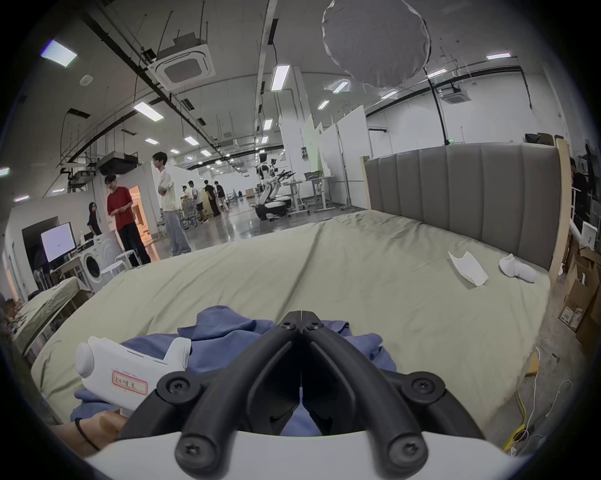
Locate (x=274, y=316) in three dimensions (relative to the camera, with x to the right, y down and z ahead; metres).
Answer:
(-0.057, 0.165, 0.362)

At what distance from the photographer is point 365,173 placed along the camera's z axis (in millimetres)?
1107

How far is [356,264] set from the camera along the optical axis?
20.44 inches

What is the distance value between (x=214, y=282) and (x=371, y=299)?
0.494 m

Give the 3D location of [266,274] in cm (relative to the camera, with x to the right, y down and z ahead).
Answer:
(-11.0, 11.1, 56.0)

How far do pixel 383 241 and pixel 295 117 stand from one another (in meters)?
6.559

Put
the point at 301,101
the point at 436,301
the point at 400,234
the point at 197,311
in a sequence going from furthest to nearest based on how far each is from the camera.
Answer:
the point at 301,101
the point at 400,234
the point at 197,311
the point at 436,301

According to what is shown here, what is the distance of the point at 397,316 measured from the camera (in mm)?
290

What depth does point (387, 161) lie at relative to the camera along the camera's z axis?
84.9cm

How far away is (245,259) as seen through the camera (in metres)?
0.726

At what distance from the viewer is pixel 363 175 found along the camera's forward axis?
44.48 inches

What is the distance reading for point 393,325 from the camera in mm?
273

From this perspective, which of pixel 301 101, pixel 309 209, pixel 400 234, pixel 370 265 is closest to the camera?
pixel 370 265

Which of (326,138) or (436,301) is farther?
(326,138)

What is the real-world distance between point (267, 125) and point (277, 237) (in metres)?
7.674

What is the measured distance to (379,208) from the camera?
3.478 feet

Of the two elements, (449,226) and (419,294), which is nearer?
(419,294)

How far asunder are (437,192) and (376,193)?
0.473 meters

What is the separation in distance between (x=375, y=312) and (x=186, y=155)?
9672 mm

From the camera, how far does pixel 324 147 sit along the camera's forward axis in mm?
3889

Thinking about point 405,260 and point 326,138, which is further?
point 326,138

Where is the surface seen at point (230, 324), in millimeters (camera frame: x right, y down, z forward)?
(-148, 177, 331)

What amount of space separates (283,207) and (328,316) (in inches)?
150.51
